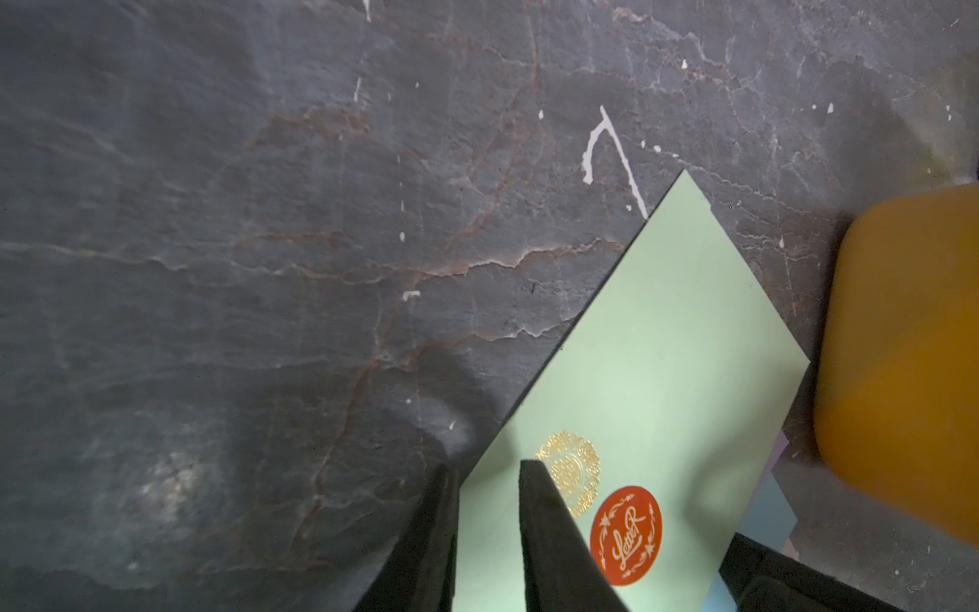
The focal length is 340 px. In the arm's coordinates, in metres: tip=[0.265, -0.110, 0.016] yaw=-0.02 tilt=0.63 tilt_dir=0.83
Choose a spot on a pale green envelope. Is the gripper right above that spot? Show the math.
Pale green envelope: at (671, 377)
Going straight down, the gripper lands at: (481, 479)
Gap right in the image ≈ 0.078 m
Gap up in the image ≈ 0.020 m
Image right, in the arm's axes = (cos(yaw), sin(yaw)) = (cos(-0.02), sin(-0.02)) = (1.000, -0.020)
Image up, in the arm's axes = (-sin(yaw), cos(yaw)) = (0.020, 1.000)
Move = gap right * image right + gap up * image up = 0.078 * (1.000, -0.020) + 0.020 * (0.020, 1.000) = (0.078, 0.018) m
Target = tip + move = (0.265, -0.110) + (0.078, 0.018) = (0.343, -0.092) m
Distance to move = sqrt(0.078^2 + 0.018^2) = 0.080 m
Lined up (within 0.02 m)? 0.080 >= 0.02, so no
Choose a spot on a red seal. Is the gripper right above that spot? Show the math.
Red seal: at (627, 528)
Going straight down, the gripper lands at: (481, 479)
Gap right in the image ≈ 0.055 m
Gap up in the image ≈ -0.028 m
Image right, in the arm's axes = (cos(yaw), sin(yaw)) = (cos(-0.02), sin(-0.02)) = (1.000, -0.020)
Image up, in the arm's axes = (-sin(yaw), cos(yaw)) = (0.020, 1.000)
Move = gap right * image right + gap up * image up = 0.055 * (1.000, -0.020) + (-0.028) * (0.020, 1.000) = (0.054, -0.029) m
Target = tip + move = (0.265, -0.110) + (0.054, -0.029) = (0.319, -0.139) m
Distance to move = sqrt(0.054^2 + (-0.029)^2) = 0.061 m
Lined up (within 0.02 m)? 0.061 >= 0.02, so no
